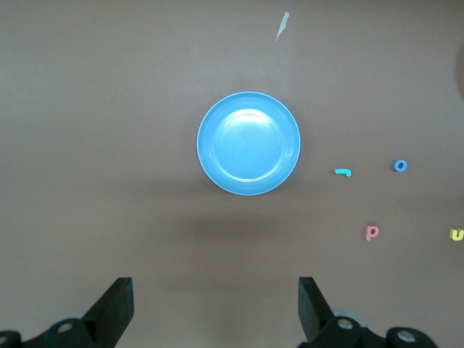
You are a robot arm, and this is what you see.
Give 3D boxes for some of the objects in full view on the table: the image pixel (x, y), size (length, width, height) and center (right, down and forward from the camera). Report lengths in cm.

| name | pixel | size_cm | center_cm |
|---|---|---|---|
| blue plate | [248, 143] | [19.3, 19.2, 2.2] | [3.2, -5.7, 54.9] |

